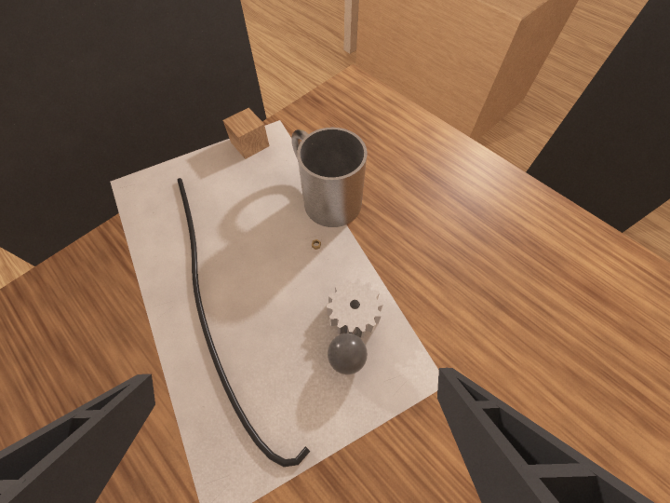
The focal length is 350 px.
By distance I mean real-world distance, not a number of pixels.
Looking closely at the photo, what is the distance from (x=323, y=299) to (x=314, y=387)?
8.5 cm

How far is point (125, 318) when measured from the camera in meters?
0.354

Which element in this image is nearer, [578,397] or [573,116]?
[578,397]

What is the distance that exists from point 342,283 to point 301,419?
0.136 metres

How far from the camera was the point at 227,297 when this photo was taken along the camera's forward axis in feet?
1.193

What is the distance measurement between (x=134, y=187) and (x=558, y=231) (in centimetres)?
50.8

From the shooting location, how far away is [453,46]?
4.508 feet

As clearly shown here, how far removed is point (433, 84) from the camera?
5.109 feet

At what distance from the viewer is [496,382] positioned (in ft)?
1.062

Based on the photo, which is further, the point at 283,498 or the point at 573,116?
the point at 573,116

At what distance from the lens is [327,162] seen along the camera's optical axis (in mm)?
402

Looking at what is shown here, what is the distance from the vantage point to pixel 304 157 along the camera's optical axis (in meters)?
0.369

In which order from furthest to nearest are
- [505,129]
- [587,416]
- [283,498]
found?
[505,129]
[587,416]
[283,498]

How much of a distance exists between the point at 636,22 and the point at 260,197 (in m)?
1.296

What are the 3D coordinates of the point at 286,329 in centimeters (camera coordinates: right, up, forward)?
(-4.9, -7.7, 34.8)

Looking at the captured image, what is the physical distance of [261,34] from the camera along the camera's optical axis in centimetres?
216.3

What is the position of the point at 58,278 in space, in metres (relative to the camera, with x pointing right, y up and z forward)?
(-0.297, -0.029, 0.375)
